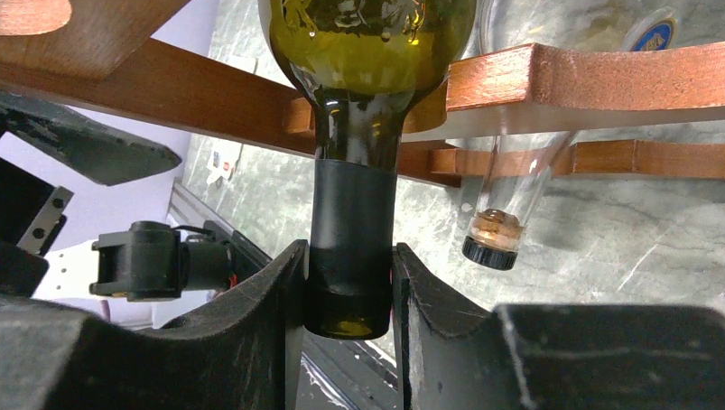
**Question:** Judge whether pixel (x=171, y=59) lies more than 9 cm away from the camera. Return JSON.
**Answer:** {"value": true}

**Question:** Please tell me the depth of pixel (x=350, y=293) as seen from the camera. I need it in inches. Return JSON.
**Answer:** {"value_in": 4.9}

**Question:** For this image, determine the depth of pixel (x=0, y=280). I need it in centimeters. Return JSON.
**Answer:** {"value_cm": 19.5}

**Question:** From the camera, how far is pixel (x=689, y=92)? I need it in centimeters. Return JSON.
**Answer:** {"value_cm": 9.3}

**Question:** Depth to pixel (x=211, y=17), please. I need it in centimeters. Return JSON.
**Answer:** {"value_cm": 68.6}

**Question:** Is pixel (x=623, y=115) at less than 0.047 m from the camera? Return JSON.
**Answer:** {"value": false}

